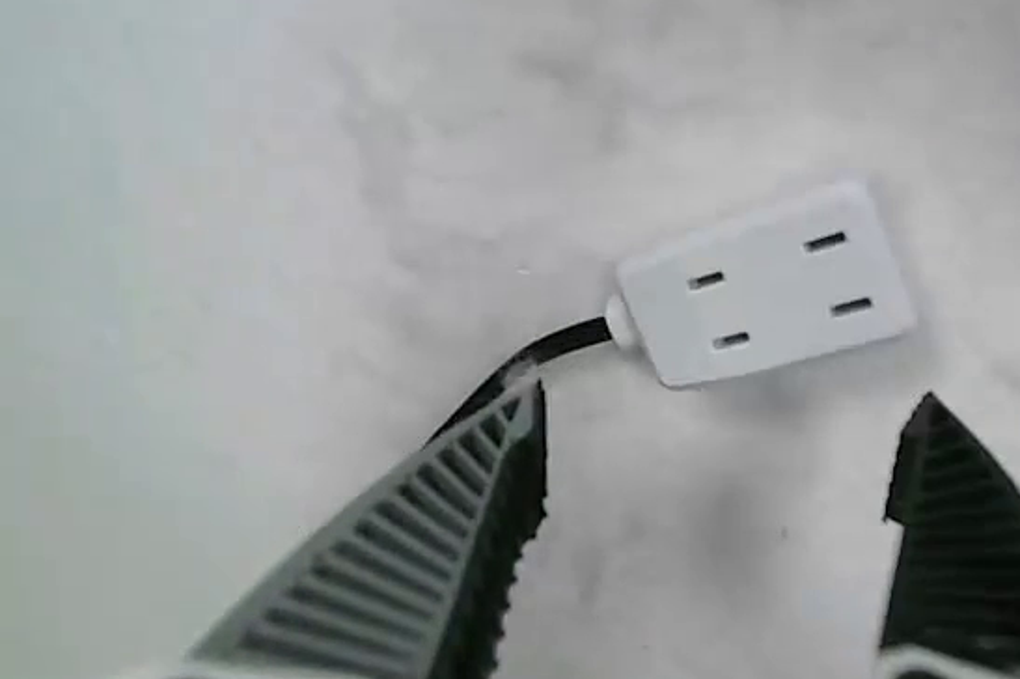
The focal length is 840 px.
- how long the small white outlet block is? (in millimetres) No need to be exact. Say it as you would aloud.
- forty-seven millimetres
